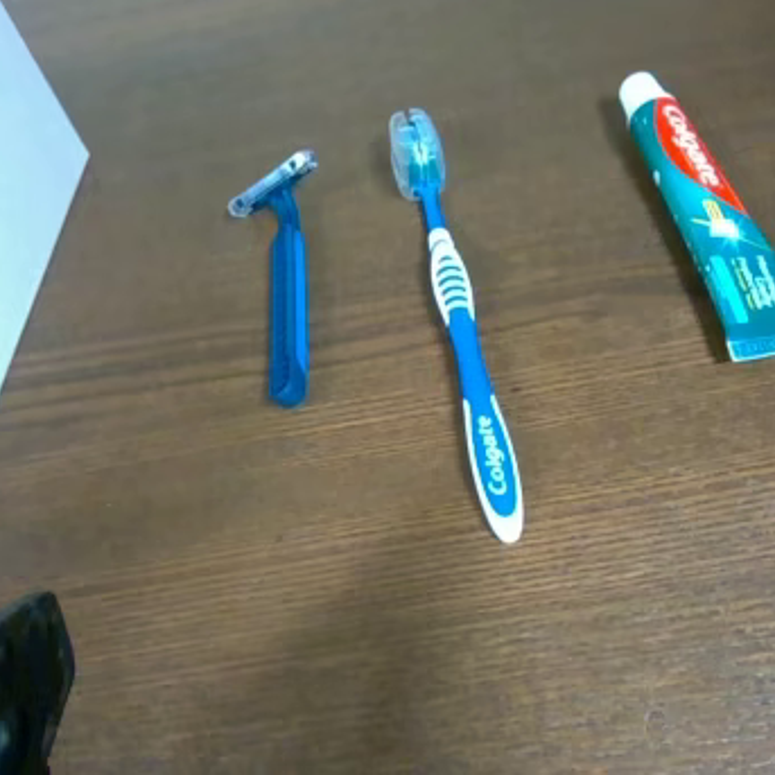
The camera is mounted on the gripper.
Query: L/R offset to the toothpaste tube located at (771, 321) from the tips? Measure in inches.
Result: 4.6 inches right.
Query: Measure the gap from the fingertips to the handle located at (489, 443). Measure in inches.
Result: 5.4 inches.
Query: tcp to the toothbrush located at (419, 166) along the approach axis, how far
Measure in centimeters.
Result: 23.9 centimeters.
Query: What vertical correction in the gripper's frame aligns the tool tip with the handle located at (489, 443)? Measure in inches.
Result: 1.9 inches down.
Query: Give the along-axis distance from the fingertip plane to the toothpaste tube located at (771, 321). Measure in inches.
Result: 6.2 inches.
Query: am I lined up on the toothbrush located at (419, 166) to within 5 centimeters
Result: Yes.
